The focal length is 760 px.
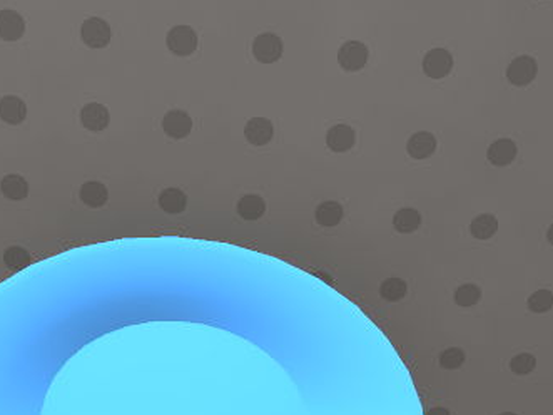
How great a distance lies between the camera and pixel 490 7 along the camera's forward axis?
18.8 centimetres

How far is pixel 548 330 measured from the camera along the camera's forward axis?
0.731 ft

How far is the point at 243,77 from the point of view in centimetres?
19.1

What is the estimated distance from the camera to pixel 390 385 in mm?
208

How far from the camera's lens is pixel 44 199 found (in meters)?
0.20

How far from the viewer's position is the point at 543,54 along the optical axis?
0.19 meters

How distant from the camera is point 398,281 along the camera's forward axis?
215 mm
